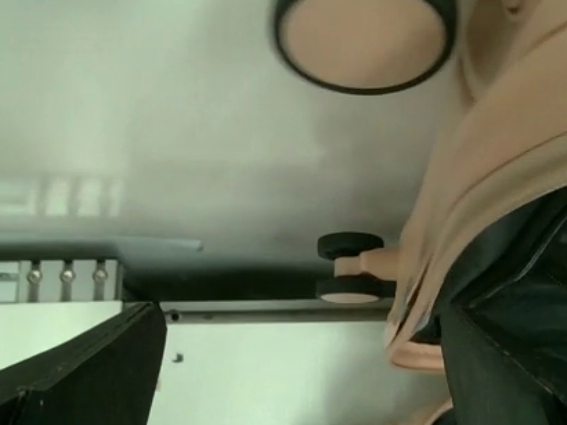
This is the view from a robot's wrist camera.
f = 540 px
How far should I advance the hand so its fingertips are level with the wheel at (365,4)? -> 5.4 cm.
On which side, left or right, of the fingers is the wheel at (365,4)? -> Right.
